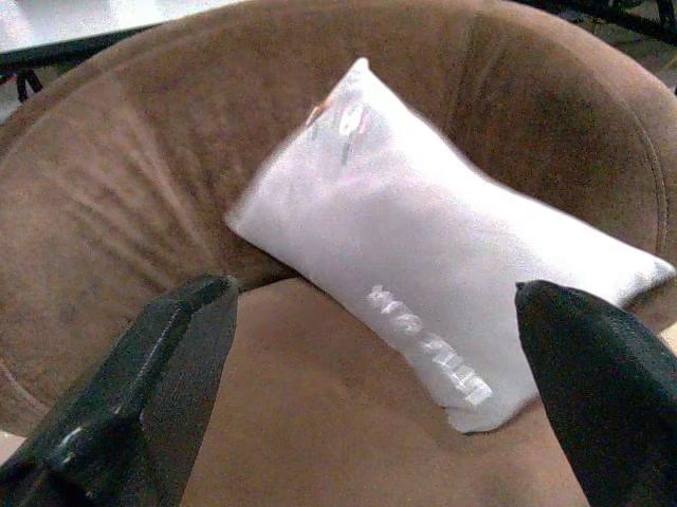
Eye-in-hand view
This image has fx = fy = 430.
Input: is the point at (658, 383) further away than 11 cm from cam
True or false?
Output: False
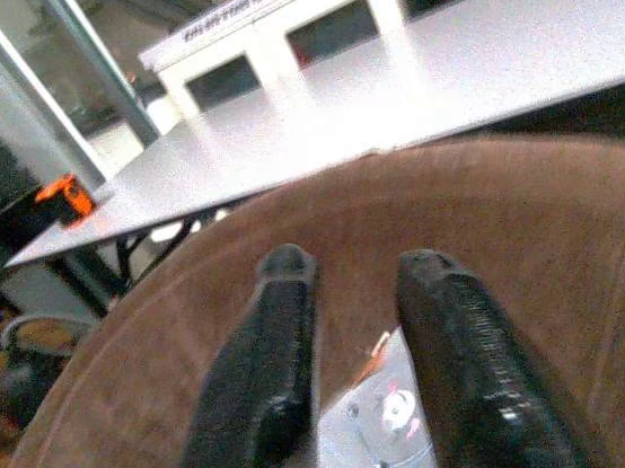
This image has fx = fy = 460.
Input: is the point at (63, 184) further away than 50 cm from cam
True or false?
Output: True
